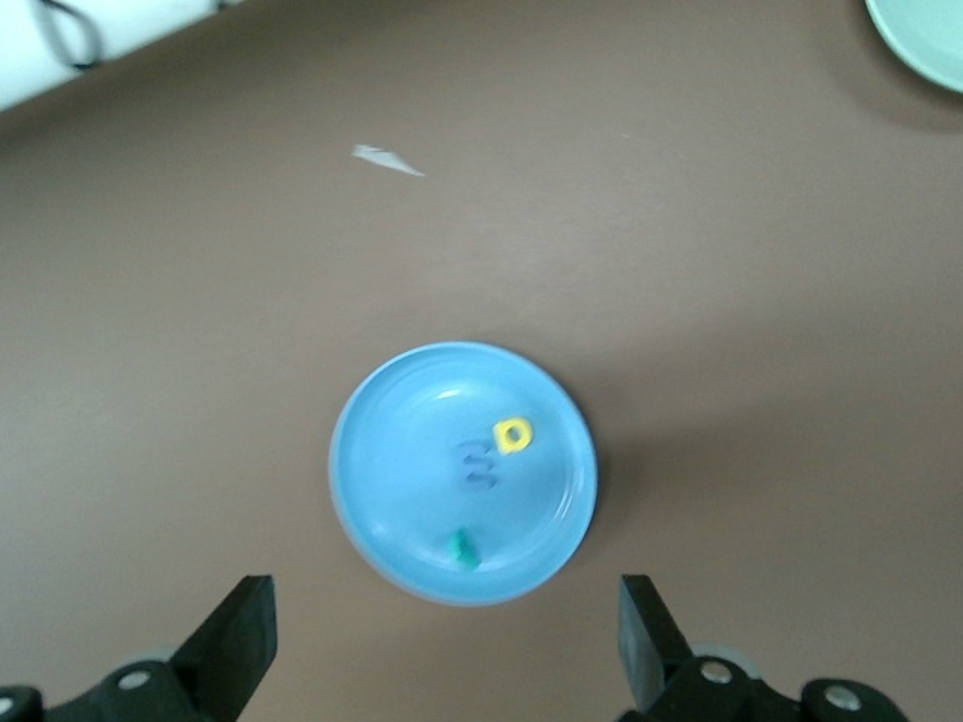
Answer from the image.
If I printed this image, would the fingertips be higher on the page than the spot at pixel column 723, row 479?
No.

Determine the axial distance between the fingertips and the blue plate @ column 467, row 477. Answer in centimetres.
27.2 cm from the fingertips.

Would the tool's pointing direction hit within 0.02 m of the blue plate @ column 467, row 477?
no

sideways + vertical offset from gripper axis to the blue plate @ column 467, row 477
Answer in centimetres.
Move 0.4 cm left and 4.4 cm down.

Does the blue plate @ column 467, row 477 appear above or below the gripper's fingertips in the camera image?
The blue plate @ column 467, row 477 appears above the gripper's fingertips in the camera image.

